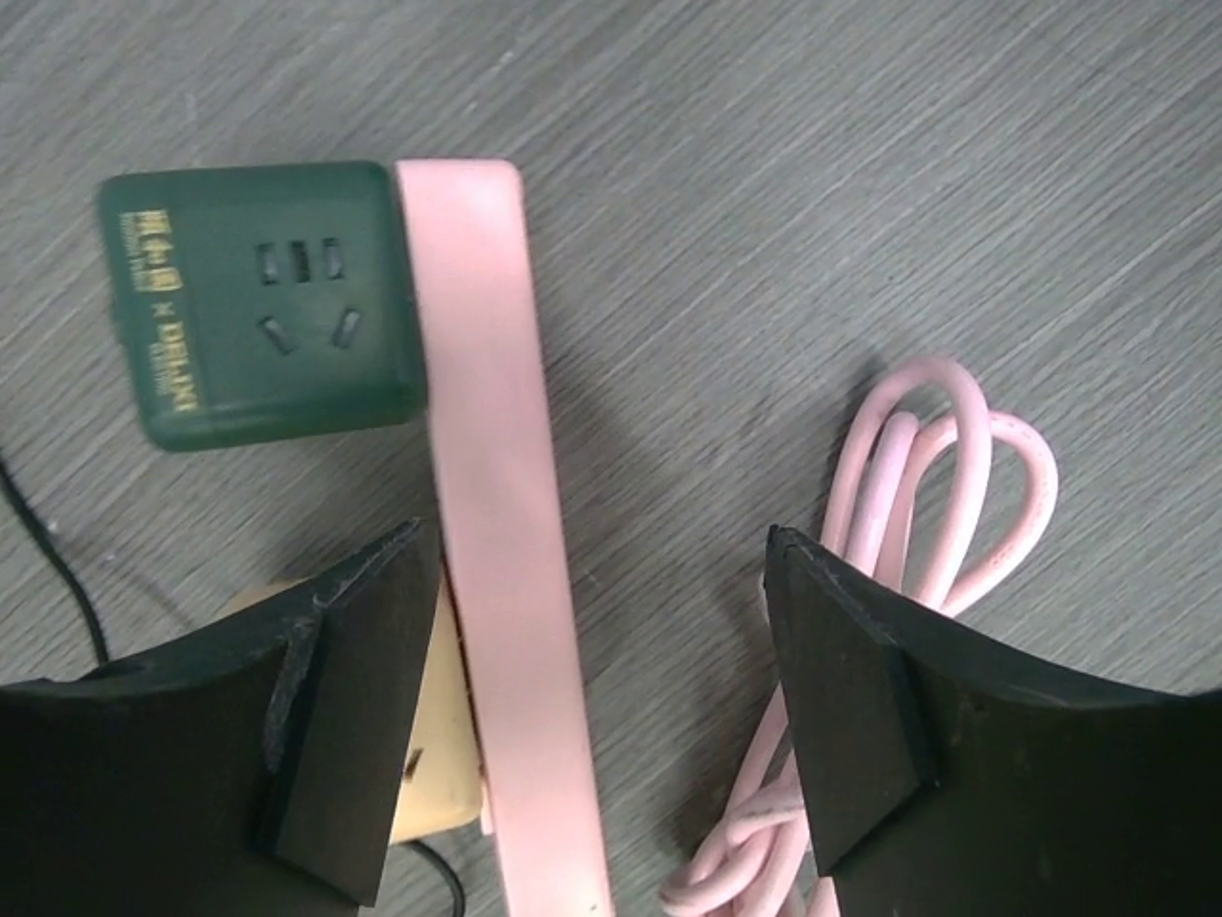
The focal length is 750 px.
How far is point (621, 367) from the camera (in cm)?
21.4
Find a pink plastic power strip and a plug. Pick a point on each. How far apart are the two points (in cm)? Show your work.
Pink plastic power strip: at (493, 467), depth: about 17.2 cm
Plug: at (264, 306), depth: about 14.9 cm
Gap in the image plane: about 5.3 cm
Depth gap = 17.2 - 14.9 = 2.3 cm
Straight-line distance = sqrt(gap in the image plane^2 + depth gap^2) = sqrt(5.3^2 + 2.3^2) = 5.8 cm
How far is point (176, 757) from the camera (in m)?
0.060
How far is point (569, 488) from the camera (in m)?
0.218
